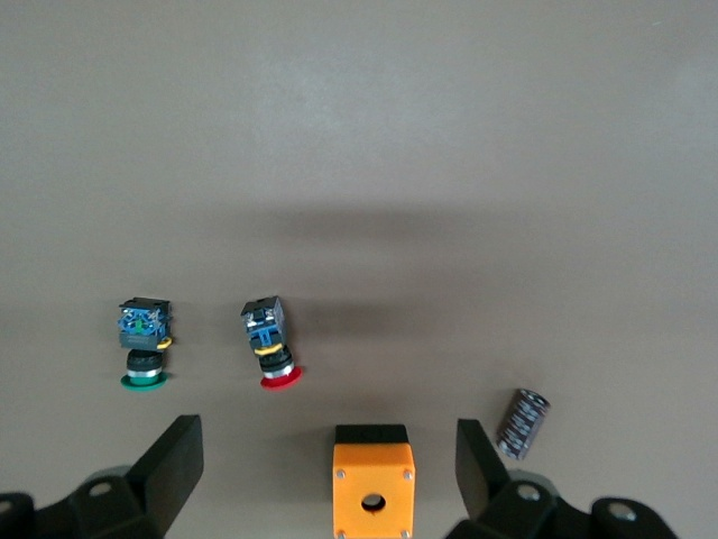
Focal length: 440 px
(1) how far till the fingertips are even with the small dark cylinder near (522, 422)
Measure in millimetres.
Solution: 235 millimetres ahead.
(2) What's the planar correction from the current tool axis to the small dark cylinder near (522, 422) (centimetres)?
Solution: You'd move 16.6 centimetres to the right and 11.3 centimetres down.
